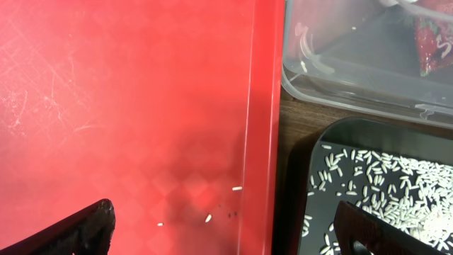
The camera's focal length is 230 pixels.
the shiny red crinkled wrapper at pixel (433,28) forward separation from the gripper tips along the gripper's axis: 11.6 cm.
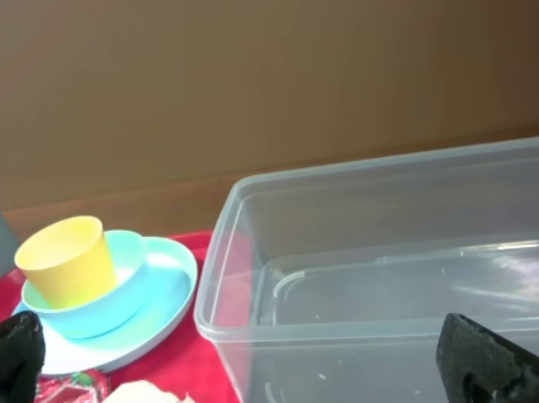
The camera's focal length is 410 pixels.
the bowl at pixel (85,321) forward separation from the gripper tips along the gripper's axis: 19.2 cm.
